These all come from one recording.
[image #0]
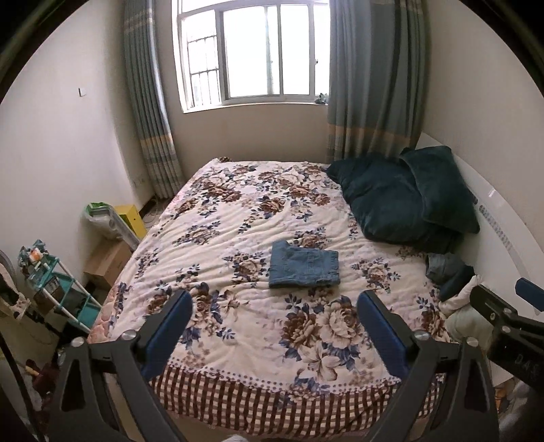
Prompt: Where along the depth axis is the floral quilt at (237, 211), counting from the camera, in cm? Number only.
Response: 122.3

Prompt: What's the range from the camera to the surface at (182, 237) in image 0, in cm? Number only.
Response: 105.4

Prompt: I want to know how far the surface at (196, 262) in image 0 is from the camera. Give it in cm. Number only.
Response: 92.3

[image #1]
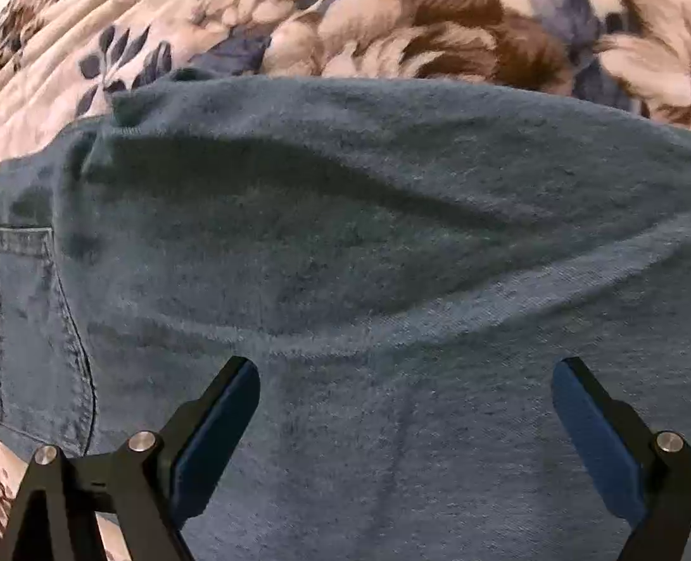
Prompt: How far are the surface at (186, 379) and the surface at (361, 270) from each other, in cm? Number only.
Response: 9.5

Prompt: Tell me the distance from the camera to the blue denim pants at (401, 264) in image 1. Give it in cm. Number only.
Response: 13.9

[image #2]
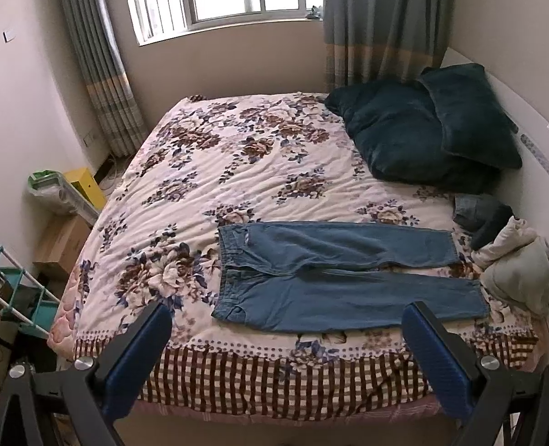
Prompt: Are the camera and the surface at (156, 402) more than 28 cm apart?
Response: yes

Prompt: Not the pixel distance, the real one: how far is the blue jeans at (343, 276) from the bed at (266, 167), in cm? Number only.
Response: 63.2

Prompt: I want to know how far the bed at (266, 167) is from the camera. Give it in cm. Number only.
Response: 123.9

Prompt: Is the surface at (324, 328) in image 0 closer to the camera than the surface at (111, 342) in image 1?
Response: no

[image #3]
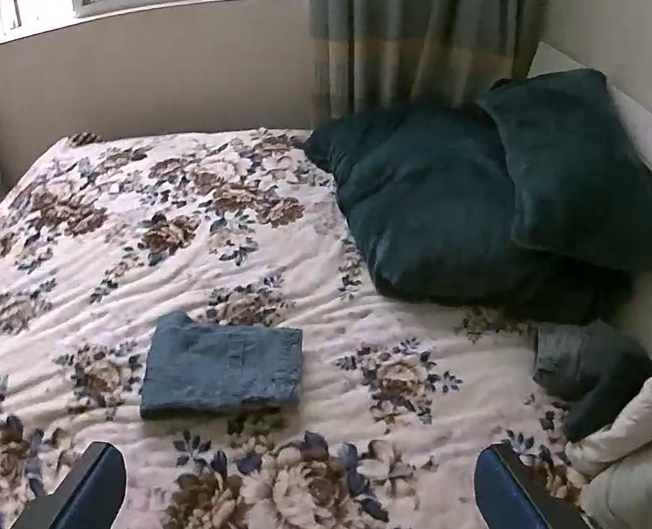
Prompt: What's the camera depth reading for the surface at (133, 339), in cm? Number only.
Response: 94.5

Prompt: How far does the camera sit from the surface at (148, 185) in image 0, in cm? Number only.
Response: 210.6

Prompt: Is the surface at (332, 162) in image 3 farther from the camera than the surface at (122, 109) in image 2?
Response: no

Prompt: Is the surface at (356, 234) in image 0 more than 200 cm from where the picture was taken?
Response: no

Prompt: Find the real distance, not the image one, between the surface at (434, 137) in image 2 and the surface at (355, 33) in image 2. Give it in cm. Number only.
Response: 101.7

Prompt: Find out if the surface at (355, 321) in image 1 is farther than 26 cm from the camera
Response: no

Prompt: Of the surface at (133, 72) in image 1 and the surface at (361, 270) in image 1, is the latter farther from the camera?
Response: no

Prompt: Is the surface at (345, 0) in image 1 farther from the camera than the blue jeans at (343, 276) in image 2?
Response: no

